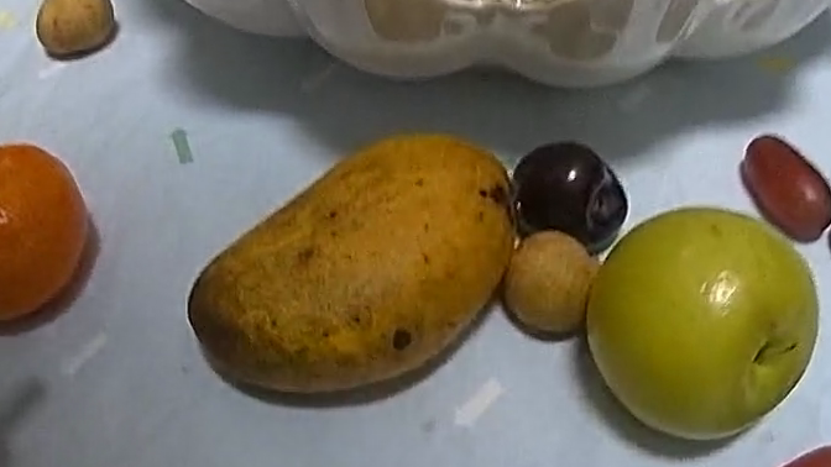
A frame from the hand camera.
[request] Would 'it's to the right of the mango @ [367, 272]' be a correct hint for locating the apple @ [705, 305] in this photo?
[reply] yes
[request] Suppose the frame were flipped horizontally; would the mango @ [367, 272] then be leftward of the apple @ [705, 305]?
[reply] no
